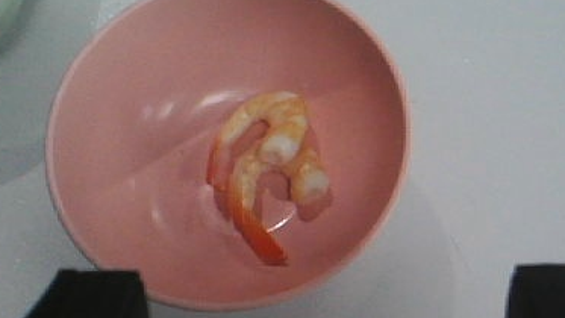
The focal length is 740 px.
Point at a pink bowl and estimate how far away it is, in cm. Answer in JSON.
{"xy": [143, 100], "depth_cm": 31.8}
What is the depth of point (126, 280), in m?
0.11
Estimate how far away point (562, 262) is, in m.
0.31
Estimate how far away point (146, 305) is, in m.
0.11
